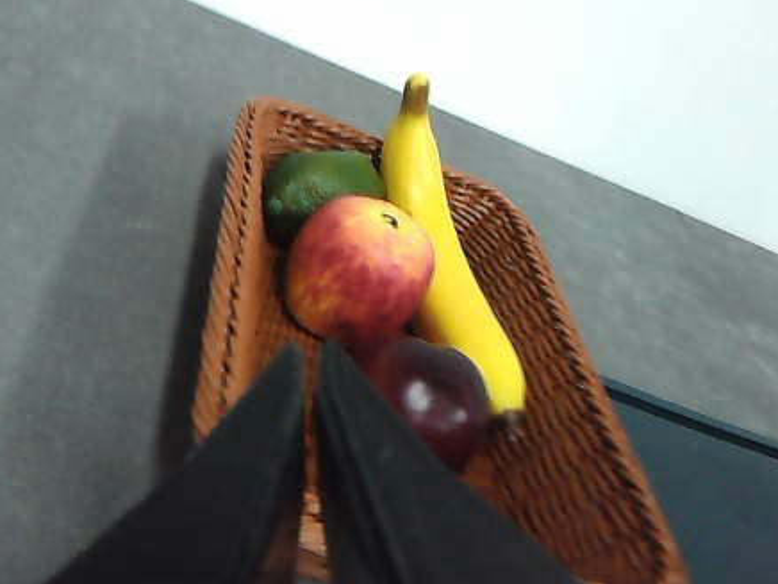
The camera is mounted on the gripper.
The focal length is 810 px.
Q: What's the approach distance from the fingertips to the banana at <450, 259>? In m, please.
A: approx. 0.282 m
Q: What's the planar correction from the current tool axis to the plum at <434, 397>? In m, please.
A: 0.046 m right, 0.119 m down
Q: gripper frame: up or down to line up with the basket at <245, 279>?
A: down
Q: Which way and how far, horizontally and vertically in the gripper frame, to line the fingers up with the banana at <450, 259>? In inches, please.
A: 2.9 in right, 4.9 in down
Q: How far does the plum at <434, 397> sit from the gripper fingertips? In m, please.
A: approx. 0.202 m
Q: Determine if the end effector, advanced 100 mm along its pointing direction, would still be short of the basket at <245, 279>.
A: yes
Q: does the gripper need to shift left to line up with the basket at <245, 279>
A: yes
